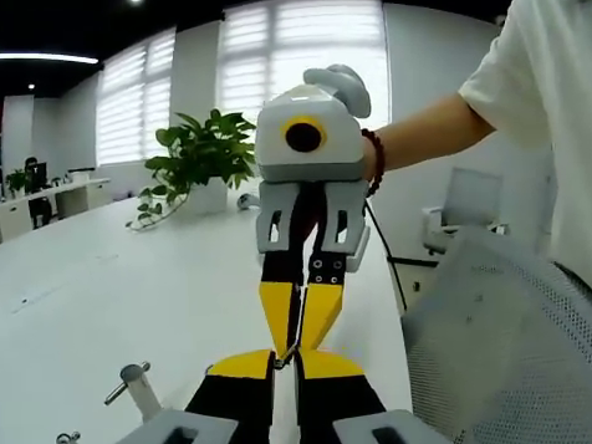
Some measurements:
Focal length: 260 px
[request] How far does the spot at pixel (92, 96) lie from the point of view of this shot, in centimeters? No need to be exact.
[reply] 303 centimeters.
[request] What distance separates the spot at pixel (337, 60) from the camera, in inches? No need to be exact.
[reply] 84 inches.
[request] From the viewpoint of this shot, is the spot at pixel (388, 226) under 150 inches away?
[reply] Yes.
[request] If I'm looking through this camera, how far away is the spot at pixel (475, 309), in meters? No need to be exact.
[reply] 0.22 meters.
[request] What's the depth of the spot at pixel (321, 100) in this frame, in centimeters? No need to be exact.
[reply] 15 centimeters.
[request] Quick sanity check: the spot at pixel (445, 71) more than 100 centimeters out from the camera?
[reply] Yes.
